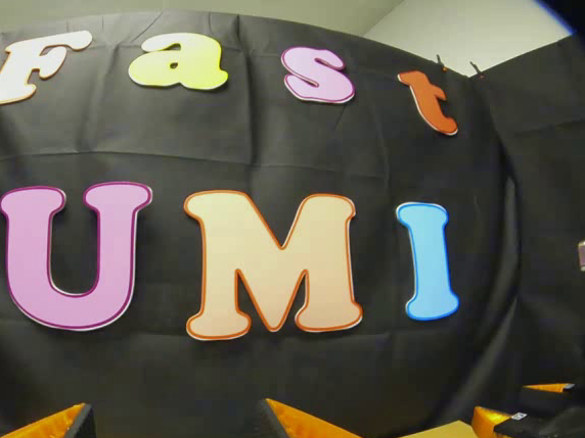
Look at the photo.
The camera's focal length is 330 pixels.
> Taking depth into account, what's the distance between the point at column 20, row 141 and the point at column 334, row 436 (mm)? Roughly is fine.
Looks like 787 millimeters.
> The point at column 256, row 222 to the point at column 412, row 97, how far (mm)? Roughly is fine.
The distance is about 645 millimeters.
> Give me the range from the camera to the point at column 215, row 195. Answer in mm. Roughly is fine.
586 millimeters.
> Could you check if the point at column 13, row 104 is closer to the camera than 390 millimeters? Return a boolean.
false
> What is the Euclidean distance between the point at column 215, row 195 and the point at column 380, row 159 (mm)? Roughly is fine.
Around 387 millimeters, point to point.
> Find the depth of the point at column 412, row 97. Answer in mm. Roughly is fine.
840 millimeters from the camera.
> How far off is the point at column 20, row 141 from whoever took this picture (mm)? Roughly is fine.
About 517 millimeters.
